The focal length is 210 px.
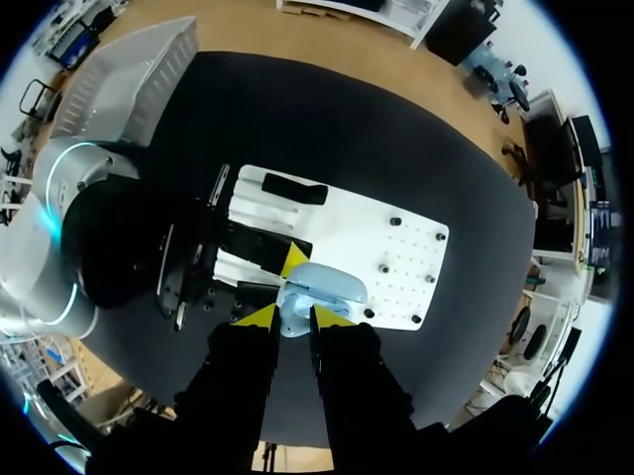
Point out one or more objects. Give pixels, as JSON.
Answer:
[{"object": "small pale earbud", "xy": [295, 324]}]

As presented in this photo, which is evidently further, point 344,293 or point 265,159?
point 265,159

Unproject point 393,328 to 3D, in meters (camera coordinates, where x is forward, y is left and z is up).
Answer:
(0.252, -0.126, -0.136)

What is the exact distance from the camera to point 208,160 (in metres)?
0.238

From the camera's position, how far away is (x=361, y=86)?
9.87 inches

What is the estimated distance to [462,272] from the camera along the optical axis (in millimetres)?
265

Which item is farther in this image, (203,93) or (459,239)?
(459,239)

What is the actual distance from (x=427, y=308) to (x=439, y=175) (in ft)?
0.650

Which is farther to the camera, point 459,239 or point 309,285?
point 459,239

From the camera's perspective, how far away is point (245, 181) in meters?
0.235

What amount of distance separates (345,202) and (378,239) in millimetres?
63

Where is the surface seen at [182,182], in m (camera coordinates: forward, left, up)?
(0.236, 0.157, 0.063)

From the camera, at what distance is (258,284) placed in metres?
0.227

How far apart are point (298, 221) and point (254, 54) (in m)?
0.281

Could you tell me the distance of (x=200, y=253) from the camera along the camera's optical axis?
136mm

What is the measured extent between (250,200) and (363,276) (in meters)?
0.163

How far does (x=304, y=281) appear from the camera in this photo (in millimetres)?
111

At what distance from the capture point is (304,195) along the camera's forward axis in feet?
0.725
